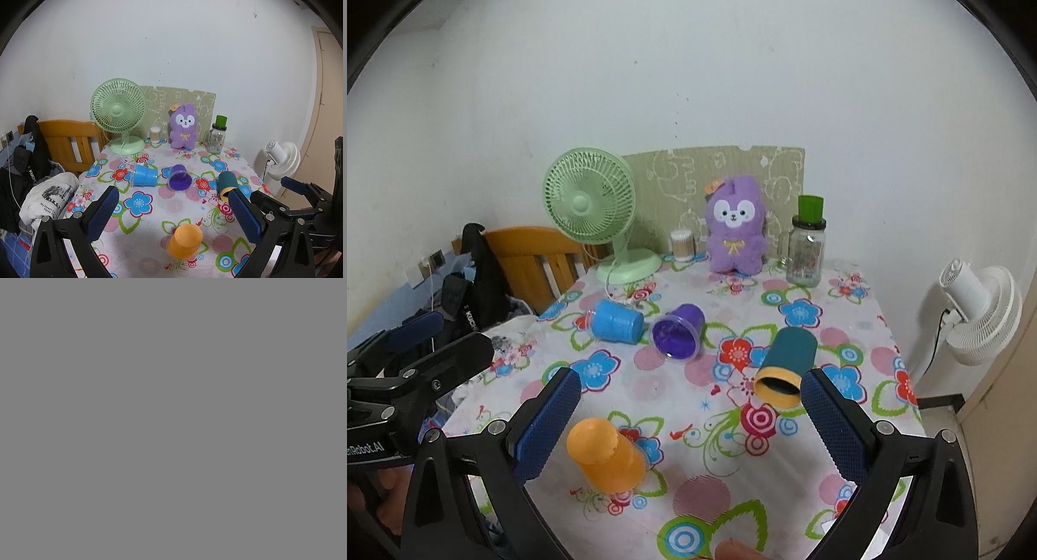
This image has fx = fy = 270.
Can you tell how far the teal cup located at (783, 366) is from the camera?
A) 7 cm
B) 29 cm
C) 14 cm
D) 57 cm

B

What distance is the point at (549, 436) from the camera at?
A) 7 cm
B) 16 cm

A

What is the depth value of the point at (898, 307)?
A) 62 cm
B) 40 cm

A

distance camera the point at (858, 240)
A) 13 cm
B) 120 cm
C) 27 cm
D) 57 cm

D

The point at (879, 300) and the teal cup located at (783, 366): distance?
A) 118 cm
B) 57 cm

B

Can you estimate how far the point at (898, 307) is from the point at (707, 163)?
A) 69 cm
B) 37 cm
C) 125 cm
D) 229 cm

A

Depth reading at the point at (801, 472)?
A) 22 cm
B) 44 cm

A

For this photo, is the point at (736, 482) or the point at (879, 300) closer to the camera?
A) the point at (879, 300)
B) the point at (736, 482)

B

